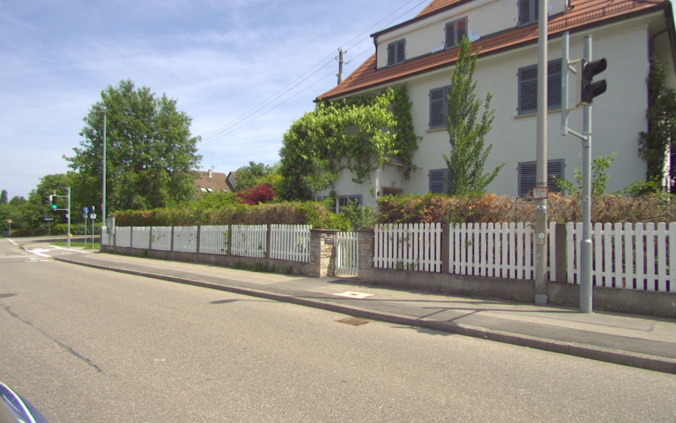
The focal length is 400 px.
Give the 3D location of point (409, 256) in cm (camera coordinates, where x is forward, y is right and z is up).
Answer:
(884, 159, -96)

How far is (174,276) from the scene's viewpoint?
40.8 ft

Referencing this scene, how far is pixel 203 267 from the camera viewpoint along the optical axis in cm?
1489

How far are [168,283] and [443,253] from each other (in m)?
7.69

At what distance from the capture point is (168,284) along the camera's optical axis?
1142cm

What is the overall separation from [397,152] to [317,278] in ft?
21.9

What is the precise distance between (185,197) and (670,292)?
131 feet

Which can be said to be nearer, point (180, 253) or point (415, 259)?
point (415, 259)

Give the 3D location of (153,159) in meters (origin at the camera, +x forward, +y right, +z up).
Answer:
(37.49, -17.02, 4.62)

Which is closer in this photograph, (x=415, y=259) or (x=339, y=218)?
(x=415, y=259)

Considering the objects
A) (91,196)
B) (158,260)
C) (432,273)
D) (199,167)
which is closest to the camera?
(432,273)

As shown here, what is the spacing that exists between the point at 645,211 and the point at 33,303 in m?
11.3

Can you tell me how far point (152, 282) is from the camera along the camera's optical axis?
11868 millimetres

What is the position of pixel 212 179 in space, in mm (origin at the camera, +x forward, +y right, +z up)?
(78680, -24365, 6046)

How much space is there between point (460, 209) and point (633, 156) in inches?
248

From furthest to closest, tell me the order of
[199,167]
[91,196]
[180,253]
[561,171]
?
[199,167] → [91,196] → [180,253] → [561,171]

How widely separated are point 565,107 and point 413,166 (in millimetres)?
10198

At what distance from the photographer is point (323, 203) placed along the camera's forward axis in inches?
533

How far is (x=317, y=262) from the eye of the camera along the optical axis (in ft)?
34.8

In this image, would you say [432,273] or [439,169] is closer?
[432,273]

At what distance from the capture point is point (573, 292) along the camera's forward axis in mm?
6505

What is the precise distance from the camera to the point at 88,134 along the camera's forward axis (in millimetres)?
37499

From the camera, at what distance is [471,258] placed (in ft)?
25.4
